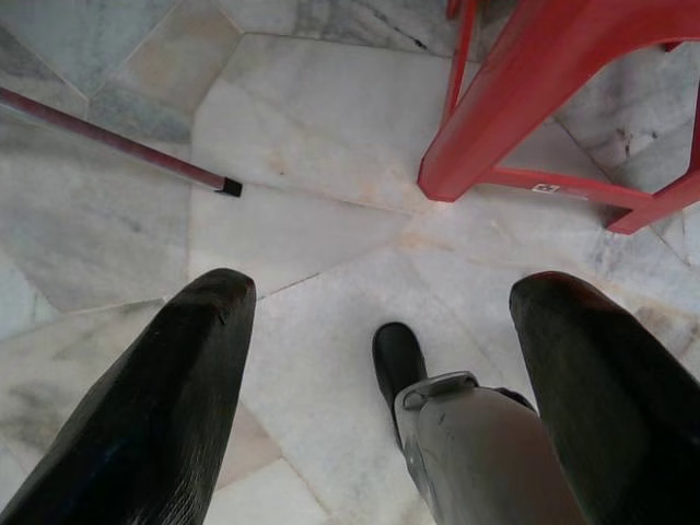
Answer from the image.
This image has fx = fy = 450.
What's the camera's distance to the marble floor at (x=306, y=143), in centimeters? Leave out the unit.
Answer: 67.8
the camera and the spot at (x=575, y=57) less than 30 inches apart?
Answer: Yes.
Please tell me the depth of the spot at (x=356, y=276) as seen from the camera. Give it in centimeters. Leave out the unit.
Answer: 66.3
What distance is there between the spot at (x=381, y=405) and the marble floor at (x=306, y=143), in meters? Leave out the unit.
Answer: 0.405
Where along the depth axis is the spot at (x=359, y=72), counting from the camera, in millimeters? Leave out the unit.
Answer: 689
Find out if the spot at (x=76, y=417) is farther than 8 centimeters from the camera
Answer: No.
